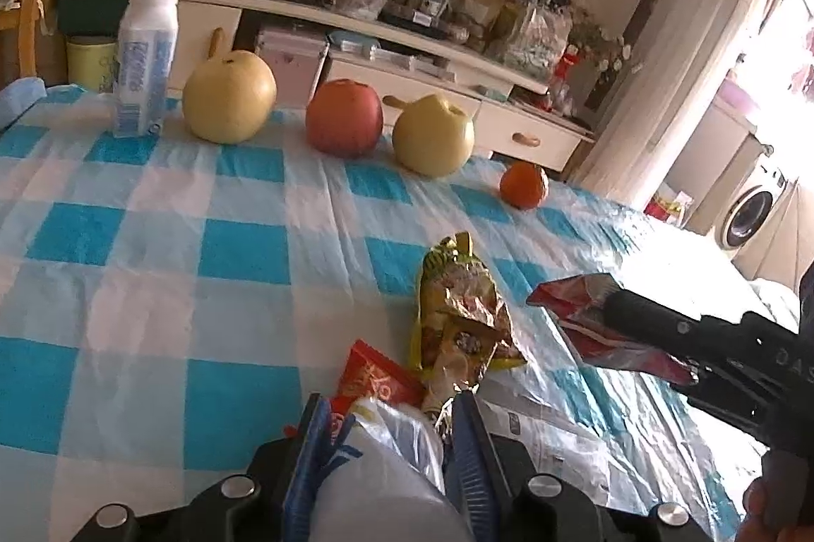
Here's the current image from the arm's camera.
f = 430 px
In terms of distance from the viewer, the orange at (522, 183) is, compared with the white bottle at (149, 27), farther.
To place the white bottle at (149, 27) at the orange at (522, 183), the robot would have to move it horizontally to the right in the image.
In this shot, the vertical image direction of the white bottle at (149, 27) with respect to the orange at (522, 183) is up.
